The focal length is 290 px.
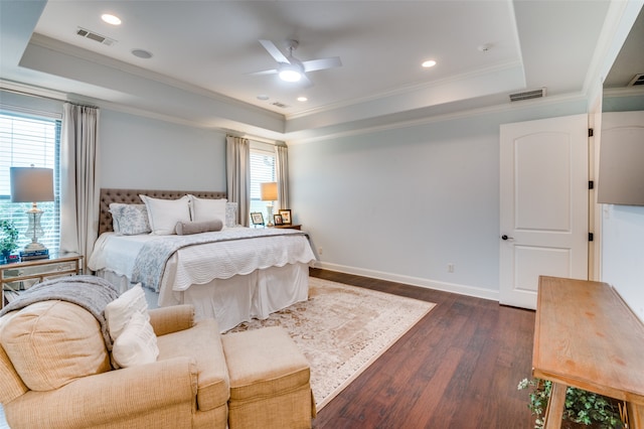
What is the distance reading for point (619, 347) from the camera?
112cm

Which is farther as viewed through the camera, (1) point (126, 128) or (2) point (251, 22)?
(1) point (126, 128)

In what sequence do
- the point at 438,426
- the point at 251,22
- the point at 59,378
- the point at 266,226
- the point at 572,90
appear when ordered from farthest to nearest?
the point at 266,226, the point at 572,90, the point at 251,22, the point at 438,426, the point at 59,378

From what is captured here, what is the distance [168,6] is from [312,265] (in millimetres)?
2971

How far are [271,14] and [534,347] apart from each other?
2816mm

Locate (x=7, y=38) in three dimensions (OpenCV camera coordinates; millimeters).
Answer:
(-2465, -1377, 2295)

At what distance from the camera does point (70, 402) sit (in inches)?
40.7

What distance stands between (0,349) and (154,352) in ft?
1.81

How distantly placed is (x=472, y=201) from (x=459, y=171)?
0.46 meters

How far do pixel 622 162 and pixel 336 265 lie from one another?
4.33 metres

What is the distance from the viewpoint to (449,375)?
222 centimetres

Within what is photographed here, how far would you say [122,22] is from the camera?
99.6 inches

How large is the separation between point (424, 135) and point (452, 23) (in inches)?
77.5

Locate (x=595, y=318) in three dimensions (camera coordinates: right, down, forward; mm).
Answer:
(1313, 501, 1407)

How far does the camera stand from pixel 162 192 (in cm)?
431

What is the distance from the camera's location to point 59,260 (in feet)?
9.86

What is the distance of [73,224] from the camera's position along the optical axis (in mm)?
3422

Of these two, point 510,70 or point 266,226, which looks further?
point 266,226

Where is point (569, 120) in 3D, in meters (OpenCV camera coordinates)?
(2.71, -1.03, 3.21)

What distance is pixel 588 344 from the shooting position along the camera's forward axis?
1151 mm

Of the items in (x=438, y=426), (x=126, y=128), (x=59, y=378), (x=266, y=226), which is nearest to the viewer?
(x=59, y=378)

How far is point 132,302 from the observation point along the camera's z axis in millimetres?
1514

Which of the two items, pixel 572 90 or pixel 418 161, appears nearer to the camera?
pixel 572 90
